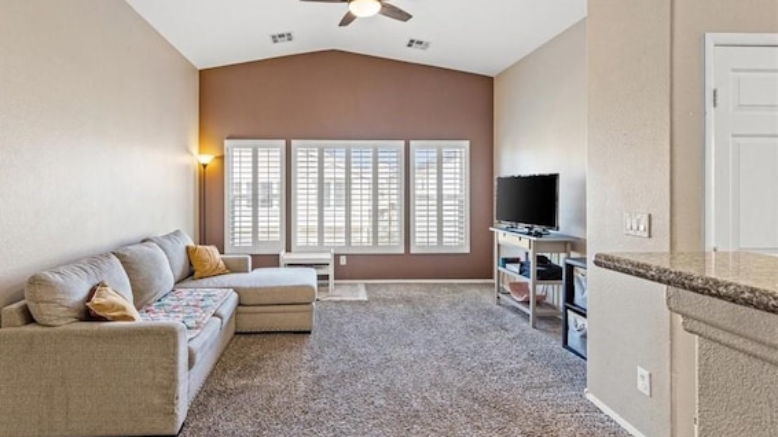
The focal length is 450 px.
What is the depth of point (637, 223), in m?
2.502
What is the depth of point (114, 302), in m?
2.670
